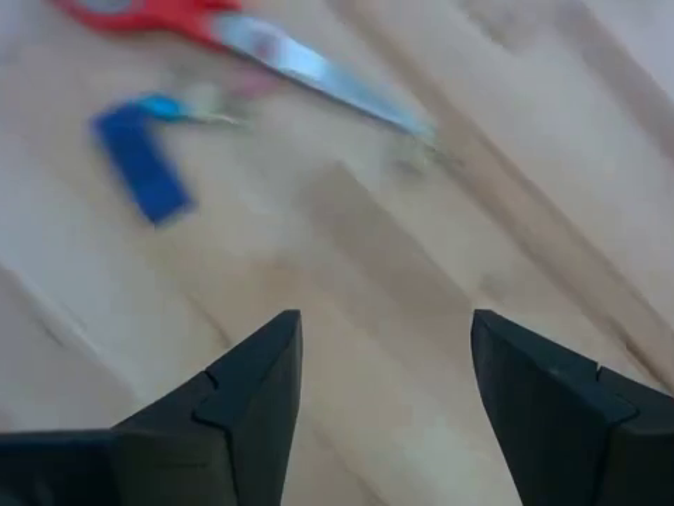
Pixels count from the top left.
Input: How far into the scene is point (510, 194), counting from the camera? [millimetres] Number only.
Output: 196
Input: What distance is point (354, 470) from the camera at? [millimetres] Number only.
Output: 196
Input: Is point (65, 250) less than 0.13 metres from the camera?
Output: no
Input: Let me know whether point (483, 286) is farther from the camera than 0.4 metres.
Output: no
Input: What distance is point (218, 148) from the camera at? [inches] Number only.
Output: 7.6
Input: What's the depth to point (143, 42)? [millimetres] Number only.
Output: 192
